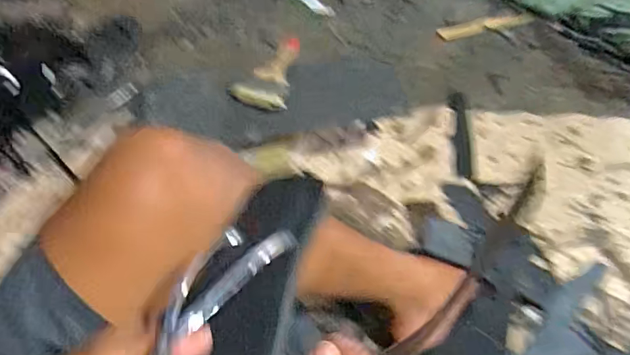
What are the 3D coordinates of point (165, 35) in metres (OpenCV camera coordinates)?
(-0.337, -0.319, 1.065)

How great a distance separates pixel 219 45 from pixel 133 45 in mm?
185

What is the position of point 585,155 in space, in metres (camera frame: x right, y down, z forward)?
(0.487, -0.040, 0.851)

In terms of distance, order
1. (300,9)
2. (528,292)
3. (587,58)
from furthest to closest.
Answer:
1. (300,9)
2. (587,58)
3. (528,292)

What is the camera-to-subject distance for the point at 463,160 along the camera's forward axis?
82.8 centimetres

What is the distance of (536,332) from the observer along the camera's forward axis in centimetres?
64.0

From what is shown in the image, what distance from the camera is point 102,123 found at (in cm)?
88.3

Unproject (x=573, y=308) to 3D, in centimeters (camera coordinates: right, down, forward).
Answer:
(36.2, 18.4, 66.4)

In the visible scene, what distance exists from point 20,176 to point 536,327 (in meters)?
0.838

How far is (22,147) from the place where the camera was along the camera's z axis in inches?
32.45

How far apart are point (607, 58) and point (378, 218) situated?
2.365ft

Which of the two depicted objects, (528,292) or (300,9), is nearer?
(528,292)

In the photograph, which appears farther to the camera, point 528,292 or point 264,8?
point 264,8

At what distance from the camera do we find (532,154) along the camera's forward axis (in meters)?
0.849

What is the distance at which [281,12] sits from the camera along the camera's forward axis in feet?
4.004

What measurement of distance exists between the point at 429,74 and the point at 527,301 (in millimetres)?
548

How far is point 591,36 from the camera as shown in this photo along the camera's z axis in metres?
1.129

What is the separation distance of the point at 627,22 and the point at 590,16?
78 millimetres

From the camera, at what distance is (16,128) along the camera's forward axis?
0.843 metres

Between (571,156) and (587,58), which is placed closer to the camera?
(571,156)

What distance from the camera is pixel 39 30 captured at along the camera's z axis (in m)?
1.062

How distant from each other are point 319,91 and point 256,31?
0.273 meters

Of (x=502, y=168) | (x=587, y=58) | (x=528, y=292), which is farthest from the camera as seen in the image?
(x=587, y=58)
